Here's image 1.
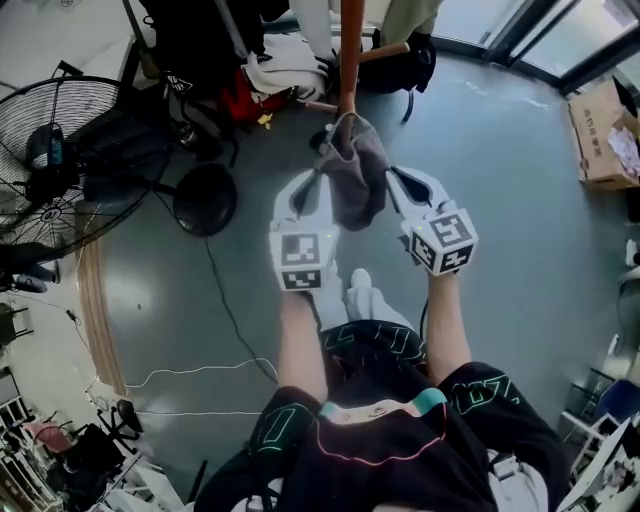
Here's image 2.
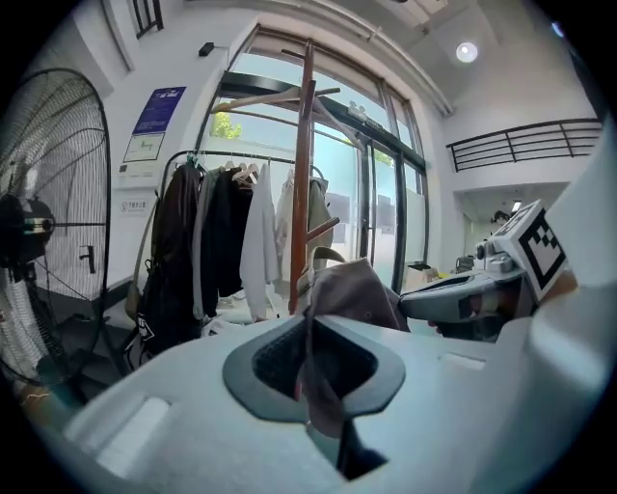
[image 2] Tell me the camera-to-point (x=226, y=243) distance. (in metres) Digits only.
0.60
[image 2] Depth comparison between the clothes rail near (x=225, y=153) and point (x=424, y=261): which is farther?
point (x=424, y=261)
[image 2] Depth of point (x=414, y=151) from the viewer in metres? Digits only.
2.04
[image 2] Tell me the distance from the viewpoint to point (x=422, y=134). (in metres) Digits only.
2.13
